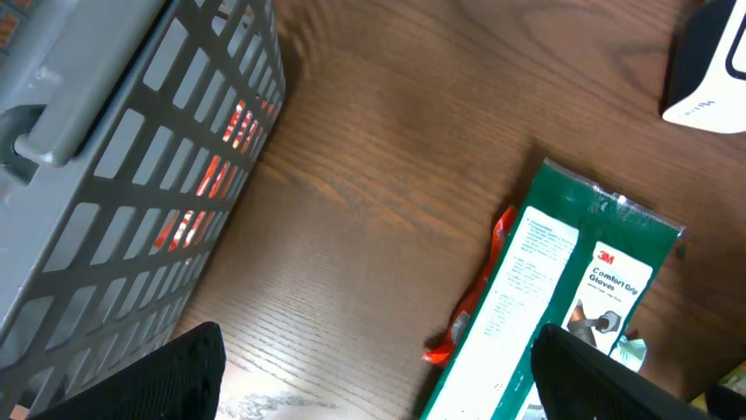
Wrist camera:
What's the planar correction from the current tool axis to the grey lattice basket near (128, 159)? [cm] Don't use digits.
left: nine centimetres; up: three centimetres
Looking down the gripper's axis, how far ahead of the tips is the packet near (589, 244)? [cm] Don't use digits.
twenty-one centimetres
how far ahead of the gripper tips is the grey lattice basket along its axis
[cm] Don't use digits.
six centimetres
